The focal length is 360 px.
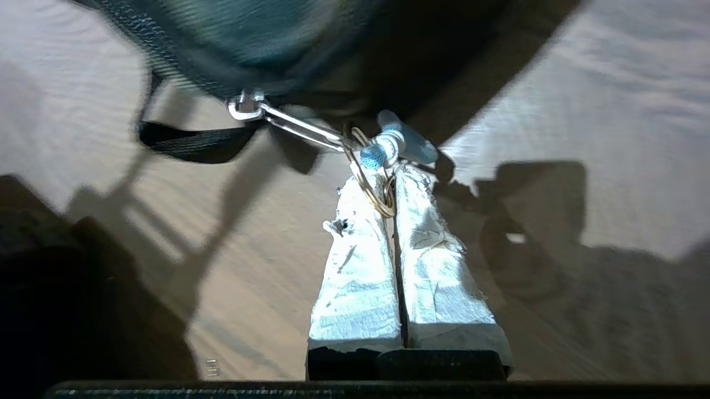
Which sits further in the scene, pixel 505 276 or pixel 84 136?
pixel 84 136

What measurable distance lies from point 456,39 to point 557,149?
94 mm

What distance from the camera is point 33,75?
0.340m

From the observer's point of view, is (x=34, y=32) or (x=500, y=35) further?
(x=34, y=32)

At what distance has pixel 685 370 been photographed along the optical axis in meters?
0.222

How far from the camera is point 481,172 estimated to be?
0.786ft

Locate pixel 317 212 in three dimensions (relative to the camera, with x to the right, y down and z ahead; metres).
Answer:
(-0.031, 0.007, 0.277)

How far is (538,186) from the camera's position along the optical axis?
0.758ft

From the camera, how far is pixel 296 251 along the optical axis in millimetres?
288

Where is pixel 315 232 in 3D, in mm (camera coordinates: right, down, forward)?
(-32, 22, 281)

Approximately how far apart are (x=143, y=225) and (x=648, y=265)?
0.393 meters

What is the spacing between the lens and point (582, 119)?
0.218m

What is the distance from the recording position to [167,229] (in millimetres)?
322

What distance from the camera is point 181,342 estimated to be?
338 millimetres

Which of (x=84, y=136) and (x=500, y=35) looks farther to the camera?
(x=84, y=136)

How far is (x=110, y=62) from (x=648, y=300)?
44.9cm

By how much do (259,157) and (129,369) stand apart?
26.9 centimetres

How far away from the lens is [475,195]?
0.243 meters

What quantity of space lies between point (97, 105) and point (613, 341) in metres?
0.452

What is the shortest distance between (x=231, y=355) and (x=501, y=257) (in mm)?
249

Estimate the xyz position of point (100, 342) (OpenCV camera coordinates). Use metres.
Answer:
(-0.267, 0.144, 0.369)
